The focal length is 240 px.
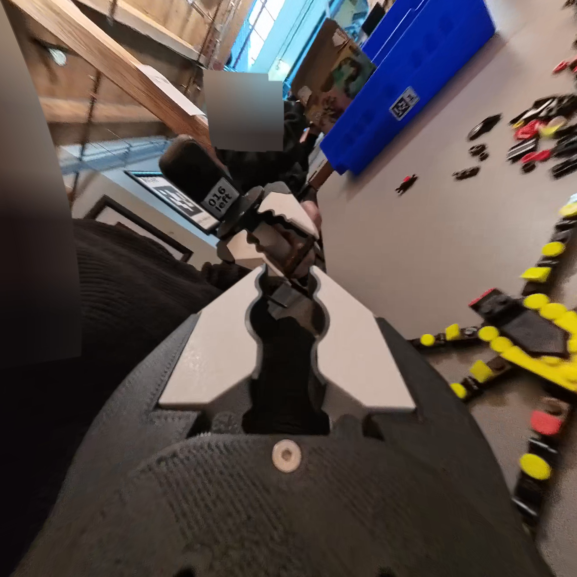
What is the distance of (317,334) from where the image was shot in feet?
0.858

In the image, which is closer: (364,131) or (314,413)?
(314,413)

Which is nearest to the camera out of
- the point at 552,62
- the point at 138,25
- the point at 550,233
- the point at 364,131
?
the point at 550,233

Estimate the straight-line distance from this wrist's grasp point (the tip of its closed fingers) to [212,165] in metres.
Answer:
0.164

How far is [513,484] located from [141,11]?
5510 mm

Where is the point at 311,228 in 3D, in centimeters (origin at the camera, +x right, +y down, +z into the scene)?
(1.6, -4.2, 16.9)

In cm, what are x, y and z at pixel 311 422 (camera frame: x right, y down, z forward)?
(1.8, 10.4, 18.9)

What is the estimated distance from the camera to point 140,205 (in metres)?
3.550

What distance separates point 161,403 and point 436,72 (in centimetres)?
56.3

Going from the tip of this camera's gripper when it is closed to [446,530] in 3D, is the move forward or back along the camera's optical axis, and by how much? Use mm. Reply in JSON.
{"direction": "back", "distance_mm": 112}

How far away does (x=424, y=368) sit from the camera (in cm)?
7.3

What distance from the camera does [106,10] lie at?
252.5 cm

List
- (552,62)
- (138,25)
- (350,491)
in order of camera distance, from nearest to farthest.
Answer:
(350,491) → (552,62) → (138,25)

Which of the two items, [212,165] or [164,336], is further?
[212,165]

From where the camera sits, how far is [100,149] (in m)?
3.634

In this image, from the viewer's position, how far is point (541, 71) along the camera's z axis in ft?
0.747

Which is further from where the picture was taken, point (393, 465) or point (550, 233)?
point (550, 233)

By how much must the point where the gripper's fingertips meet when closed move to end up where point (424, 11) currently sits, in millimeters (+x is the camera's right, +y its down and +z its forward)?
(191, -374, 187)

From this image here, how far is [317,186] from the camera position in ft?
2.585

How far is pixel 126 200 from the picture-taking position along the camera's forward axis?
3.505 meters

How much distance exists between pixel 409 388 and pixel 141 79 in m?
2.266

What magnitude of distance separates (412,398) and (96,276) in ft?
0.826

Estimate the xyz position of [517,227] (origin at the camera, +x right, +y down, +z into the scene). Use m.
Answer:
(0.153, -0.041, 0.162)

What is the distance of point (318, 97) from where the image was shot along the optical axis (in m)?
0.503

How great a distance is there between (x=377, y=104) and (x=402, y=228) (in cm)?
29.3

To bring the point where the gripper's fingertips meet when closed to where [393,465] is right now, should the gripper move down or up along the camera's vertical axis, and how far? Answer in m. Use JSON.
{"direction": "down", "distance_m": 0.050}

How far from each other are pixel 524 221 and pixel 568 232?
0.036 meters
